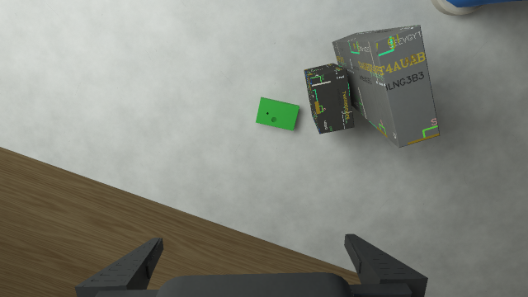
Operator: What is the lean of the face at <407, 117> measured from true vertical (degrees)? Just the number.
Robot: 90
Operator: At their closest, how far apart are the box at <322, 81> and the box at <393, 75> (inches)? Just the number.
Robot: 0.3
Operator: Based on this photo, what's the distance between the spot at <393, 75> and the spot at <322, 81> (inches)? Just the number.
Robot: 5.0
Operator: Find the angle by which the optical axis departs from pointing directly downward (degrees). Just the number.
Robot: 20
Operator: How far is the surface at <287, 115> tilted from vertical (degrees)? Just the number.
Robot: 90
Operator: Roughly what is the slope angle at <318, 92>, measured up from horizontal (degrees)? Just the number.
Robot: 1
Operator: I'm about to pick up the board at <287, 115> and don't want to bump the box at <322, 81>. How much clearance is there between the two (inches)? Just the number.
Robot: 0.7
